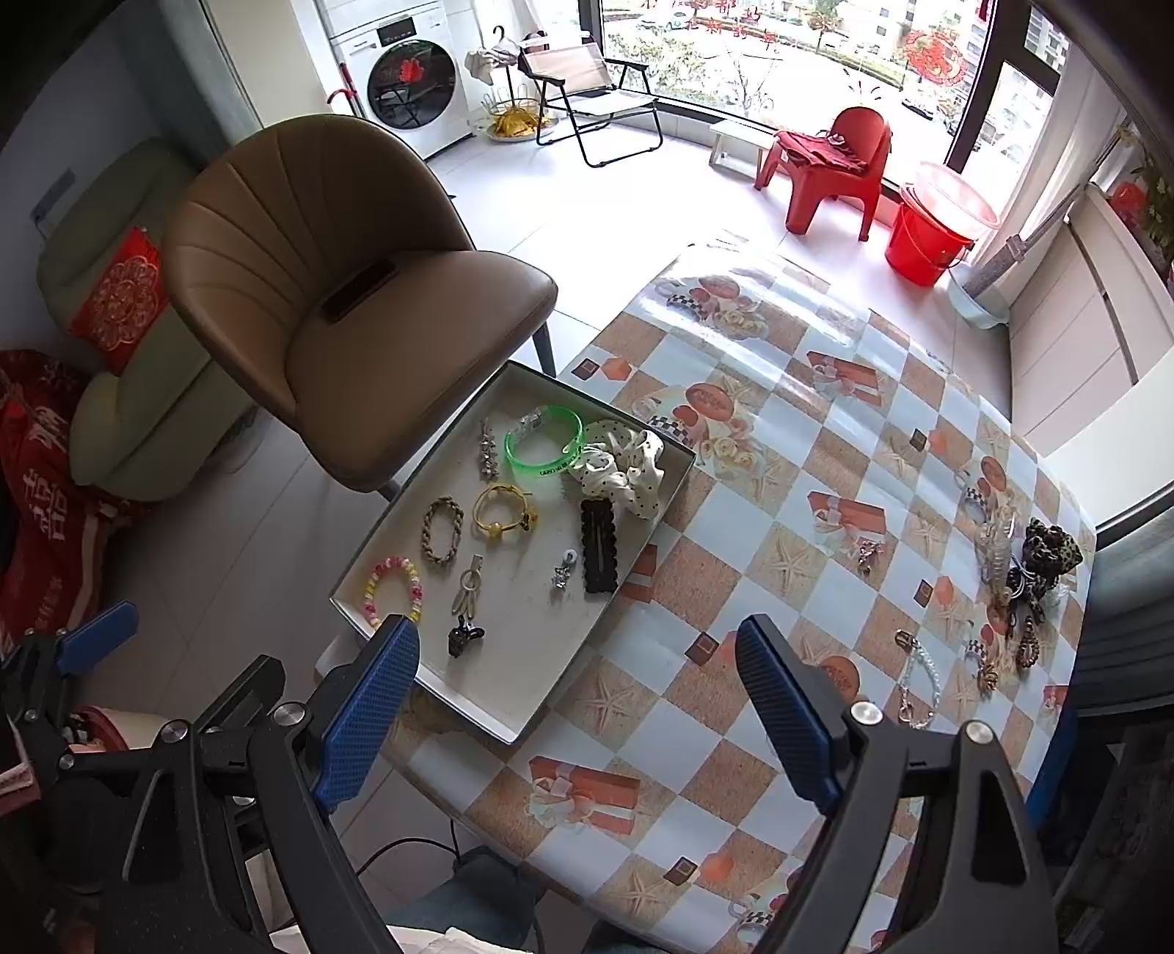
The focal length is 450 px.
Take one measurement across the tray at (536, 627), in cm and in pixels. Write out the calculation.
Real size ≈ 21.3 cm
Opposite edges: (413, 475), (606, 606)
Apparent size = √((606 − 413)² + (606 − 475)²) = 233 px
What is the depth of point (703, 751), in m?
0.326
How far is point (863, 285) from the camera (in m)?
1.226
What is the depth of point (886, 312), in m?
1.179
